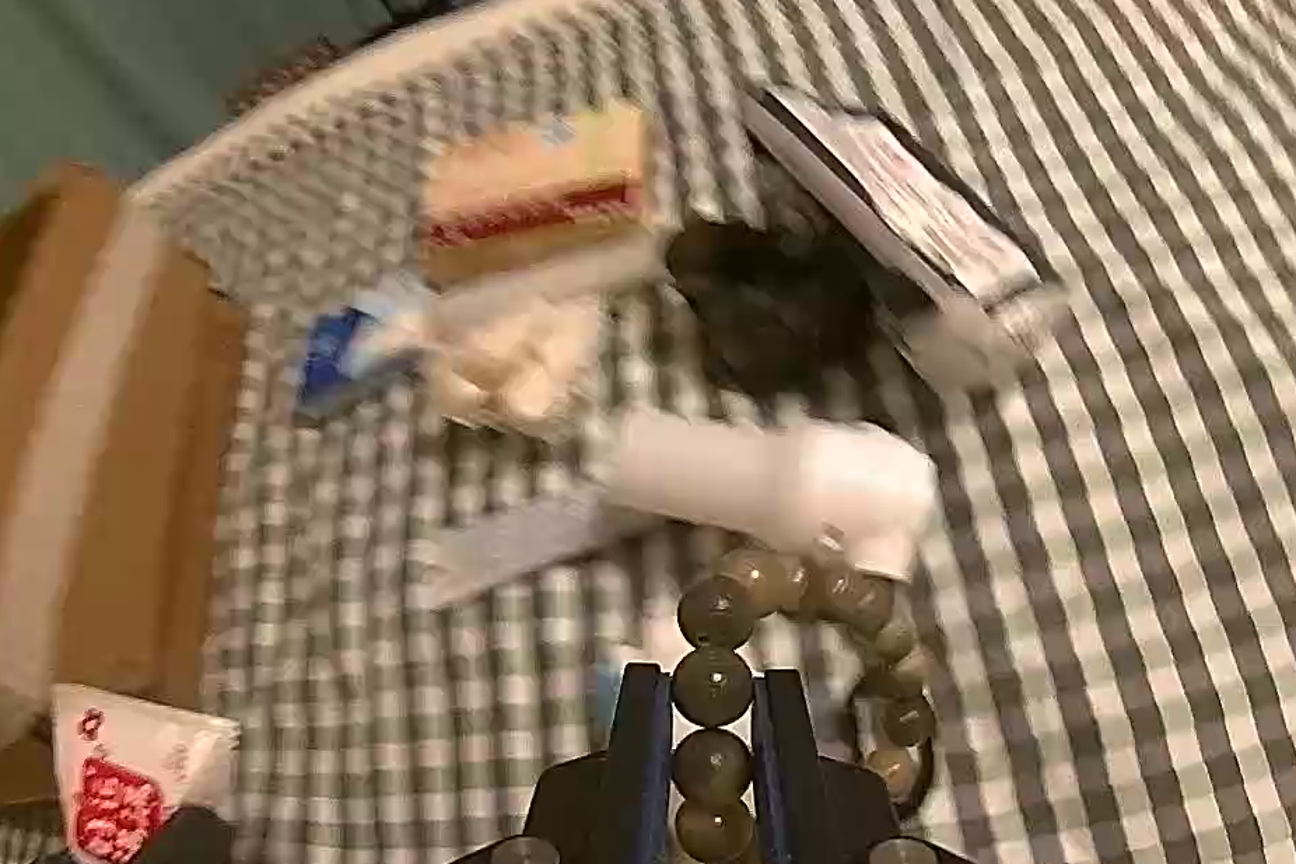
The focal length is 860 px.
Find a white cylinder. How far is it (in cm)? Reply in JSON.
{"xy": [783, 486], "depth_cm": 24.7}
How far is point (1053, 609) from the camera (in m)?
0.240
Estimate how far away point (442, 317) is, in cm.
32.3
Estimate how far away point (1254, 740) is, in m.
0.198
